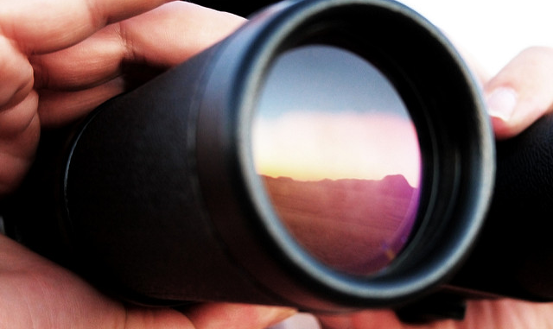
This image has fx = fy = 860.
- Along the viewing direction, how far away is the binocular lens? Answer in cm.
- 15.7 cm.
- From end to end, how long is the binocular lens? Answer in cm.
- 4.2 cm.
